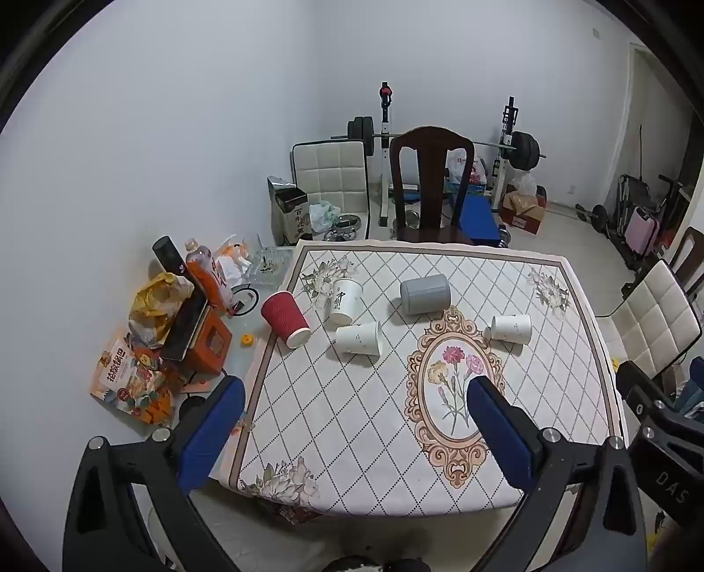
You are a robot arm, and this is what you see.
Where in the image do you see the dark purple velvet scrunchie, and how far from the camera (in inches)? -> I can't answer that: there isn't a dark purple velvet scrunchie in the photo.
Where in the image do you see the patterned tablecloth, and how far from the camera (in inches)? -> (352,418), 19.1 inches
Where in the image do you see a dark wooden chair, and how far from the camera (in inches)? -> (429,185), 48.4 inches
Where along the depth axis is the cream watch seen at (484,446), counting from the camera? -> I don't see a cream watch.
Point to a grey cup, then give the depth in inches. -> (425,294), 22.8 inches
